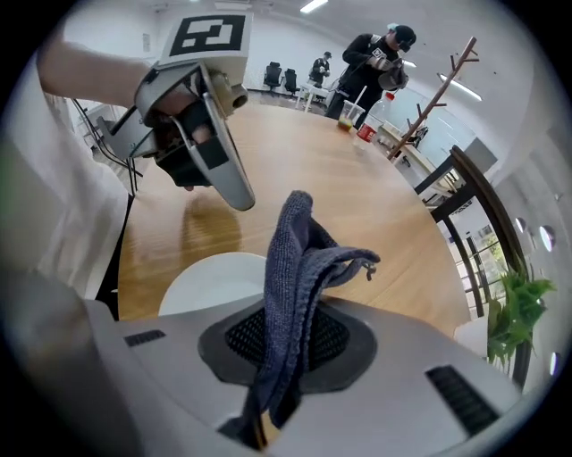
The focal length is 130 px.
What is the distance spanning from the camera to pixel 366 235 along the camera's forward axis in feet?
0.692

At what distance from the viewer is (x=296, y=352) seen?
0.232ft

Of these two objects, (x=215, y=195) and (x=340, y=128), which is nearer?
(x=215, y=195)

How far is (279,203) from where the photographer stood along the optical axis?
0.643 ft

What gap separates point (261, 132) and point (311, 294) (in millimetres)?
366

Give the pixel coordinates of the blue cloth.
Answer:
(300, 259)

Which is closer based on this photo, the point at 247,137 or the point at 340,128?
the point at 247,137

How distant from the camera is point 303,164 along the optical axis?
0.263 metres

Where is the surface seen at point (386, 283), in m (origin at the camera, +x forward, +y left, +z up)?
(0.174, -0.149, -0.086)

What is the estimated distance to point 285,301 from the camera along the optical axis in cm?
7.8

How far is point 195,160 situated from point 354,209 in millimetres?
244

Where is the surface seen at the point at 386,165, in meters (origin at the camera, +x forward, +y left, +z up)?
(0.428, -0.372, 0.239)

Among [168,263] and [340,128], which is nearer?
[168,263]

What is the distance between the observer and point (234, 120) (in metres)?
0.309

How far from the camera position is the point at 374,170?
1.167 ft

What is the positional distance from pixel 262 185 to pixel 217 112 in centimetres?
13.2

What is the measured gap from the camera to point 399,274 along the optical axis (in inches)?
7.44

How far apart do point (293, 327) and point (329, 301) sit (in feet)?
0.099
